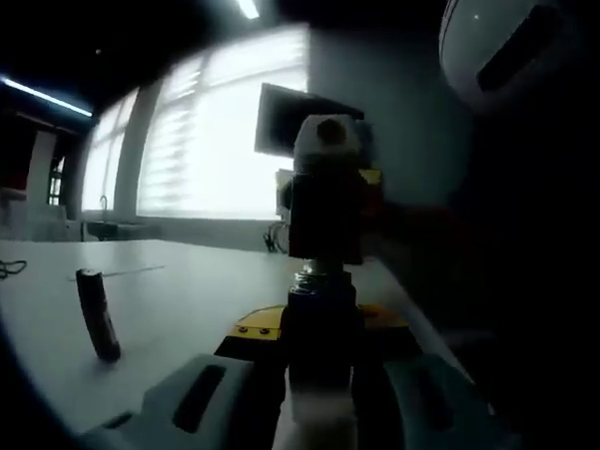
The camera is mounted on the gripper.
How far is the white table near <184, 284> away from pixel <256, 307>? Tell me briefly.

A string stretched from the white table near <184, 284> to pixel <256, 307> would measure 0.182m.

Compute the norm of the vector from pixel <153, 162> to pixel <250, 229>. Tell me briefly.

Pixel <153, 162> and pixel <250, 229> are 1.367m apart.

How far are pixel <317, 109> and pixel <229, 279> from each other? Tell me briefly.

Between pixel <317, 109> and pixel <229, 279>, the distance is 0.942m.

